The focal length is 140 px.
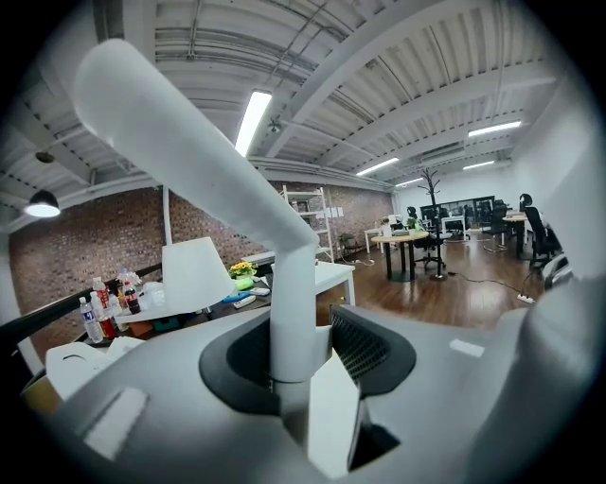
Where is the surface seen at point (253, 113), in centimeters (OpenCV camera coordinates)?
(-53.5, -130.7, 118.0)

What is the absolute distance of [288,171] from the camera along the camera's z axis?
346.0 centimetres

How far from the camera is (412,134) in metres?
2.583

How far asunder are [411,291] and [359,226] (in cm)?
352.6

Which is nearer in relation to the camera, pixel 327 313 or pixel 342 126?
pixel 327 313

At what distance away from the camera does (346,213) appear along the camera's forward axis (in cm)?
463.2

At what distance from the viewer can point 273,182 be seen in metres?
3.234

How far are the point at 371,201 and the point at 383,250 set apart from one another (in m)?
2.401

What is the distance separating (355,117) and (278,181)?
7.124ft

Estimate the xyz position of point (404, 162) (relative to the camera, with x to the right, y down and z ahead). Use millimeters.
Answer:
(3555, -2670, 4091)

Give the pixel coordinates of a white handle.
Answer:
(188, 151)

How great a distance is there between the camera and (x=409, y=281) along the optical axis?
6.698 feet

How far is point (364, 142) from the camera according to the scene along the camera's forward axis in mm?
2544

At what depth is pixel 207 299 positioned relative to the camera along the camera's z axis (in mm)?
312

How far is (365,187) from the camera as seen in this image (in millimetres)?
5386

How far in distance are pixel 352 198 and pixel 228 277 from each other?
16.891ft

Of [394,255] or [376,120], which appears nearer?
[376,120]

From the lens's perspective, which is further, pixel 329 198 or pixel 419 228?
pixel 329 198
